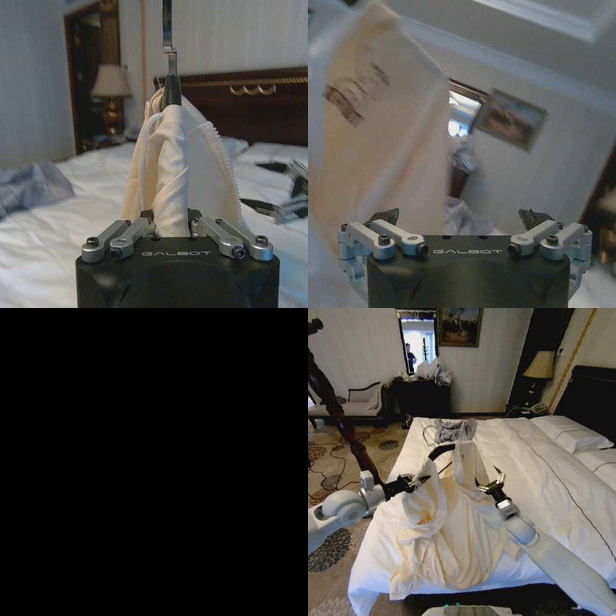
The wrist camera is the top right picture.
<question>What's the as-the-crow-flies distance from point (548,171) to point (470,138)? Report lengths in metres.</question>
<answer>1.19</answer>
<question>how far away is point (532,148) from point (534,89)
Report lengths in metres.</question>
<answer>0.83</answer>
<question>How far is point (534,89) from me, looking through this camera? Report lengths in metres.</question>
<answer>3.58</answer>
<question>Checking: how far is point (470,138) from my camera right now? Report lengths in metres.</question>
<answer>3.27</answer>
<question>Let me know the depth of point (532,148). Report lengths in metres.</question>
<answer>3.54</answer>
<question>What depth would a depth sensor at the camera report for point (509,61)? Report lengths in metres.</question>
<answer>3.62</answer>
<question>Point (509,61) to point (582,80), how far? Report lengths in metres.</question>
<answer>1.00</answer>
